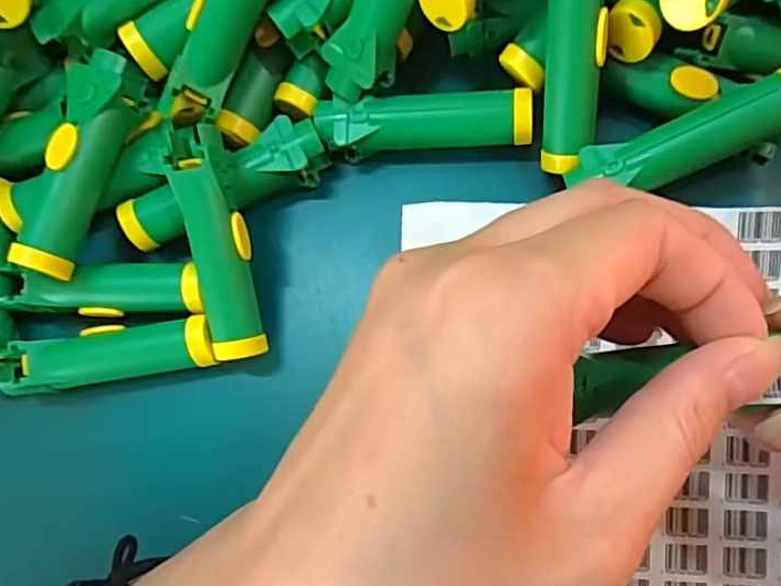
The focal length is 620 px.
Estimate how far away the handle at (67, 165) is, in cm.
22.3
